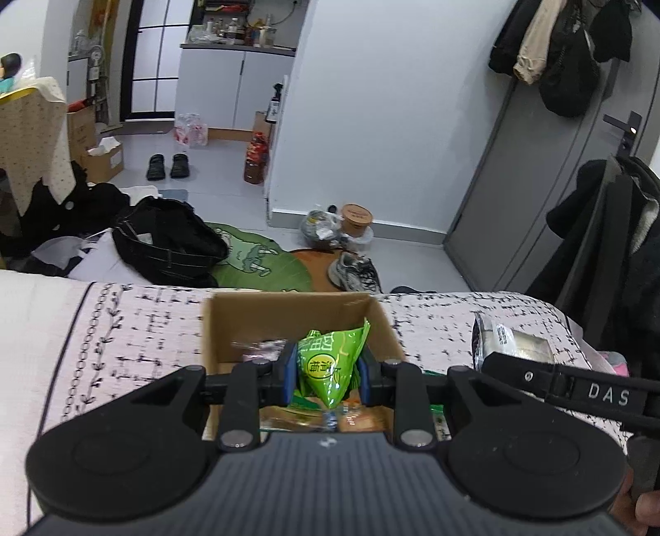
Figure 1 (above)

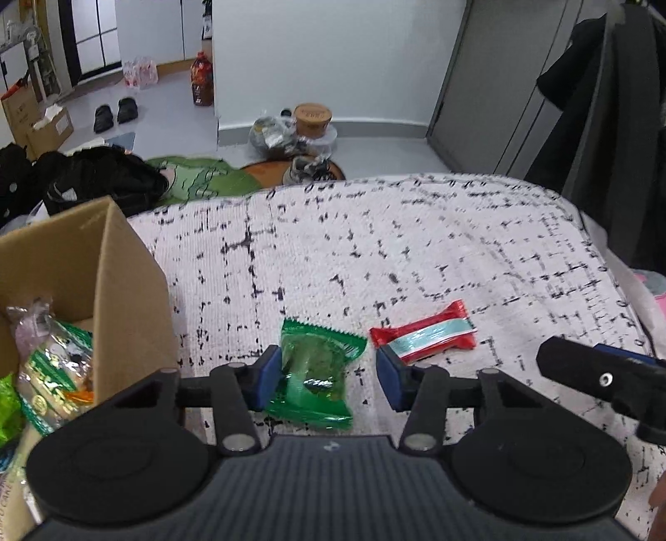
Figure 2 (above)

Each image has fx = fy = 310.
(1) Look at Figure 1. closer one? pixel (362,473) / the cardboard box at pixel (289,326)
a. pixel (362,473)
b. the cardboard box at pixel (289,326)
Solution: a. pixel (362,473)
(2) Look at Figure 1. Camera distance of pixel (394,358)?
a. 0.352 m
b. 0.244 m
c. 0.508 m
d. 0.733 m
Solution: b. 0.244 m
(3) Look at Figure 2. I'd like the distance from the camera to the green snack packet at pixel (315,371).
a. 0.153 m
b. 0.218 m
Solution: a. 0.153 m
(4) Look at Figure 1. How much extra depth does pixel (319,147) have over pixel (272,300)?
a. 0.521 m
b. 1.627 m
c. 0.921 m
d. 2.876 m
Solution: c. 0.921 m
